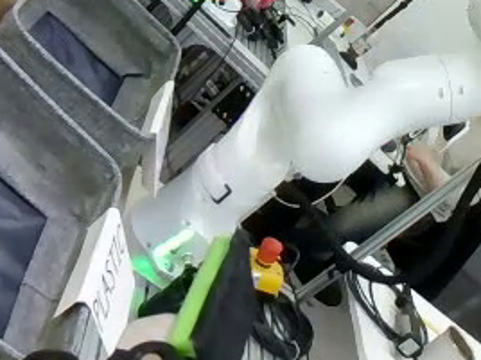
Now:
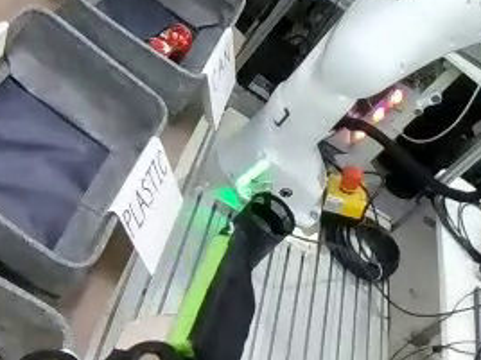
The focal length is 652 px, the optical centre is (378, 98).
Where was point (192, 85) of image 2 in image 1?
[139, 145]
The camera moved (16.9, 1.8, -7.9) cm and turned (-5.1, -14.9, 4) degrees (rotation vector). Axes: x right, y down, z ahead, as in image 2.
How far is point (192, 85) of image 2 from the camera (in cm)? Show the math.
Same point in image 1: (139, 145)
Lens distortion: too large to triangulate
Depth ≈ 84.0 cm
